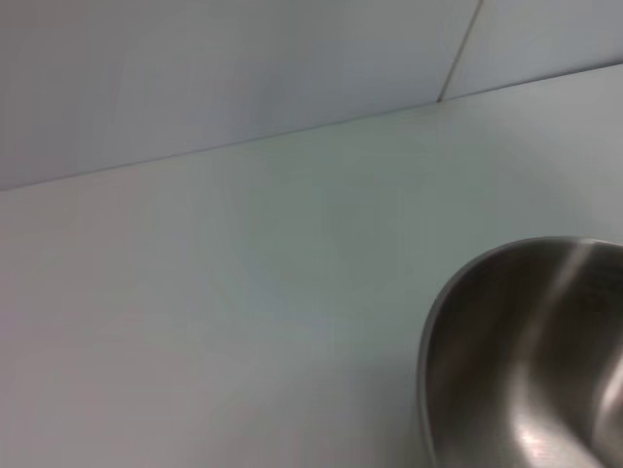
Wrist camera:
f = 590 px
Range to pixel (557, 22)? About 0.559 m
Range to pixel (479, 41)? About 0.509 m
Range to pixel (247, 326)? About 0.319 m
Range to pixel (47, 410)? About 0.265 m
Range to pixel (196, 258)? About 0.347 m
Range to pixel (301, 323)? About 0.327 m
